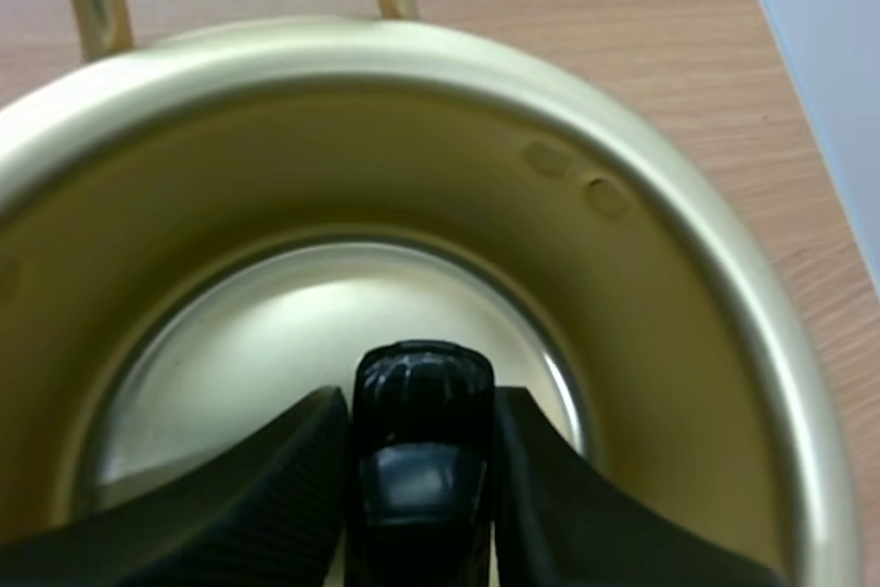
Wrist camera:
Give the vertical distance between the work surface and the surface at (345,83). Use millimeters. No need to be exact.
approx. 65 mm
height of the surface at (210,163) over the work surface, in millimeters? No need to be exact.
approx. 49 mm
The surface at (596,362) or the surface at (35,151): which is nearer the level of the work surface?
the surface at (596,362)
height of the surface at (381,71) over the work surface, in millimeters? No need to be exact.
approx. 68 mm
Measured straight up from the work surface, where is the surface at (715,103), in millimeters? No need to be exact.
approx. 0 mm
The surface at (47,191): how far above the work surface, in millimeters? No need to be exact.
approx. 64 mm
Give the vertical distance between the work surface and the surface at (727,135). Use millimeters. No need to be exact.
approx. 0 mm
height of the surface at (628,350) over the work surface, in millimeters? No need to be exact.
approx. 34 mm
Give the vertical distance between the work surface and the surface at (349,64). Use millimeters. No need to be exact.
approx. 68 mm
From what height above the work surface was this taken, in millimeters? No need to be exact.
approx. 165 mm
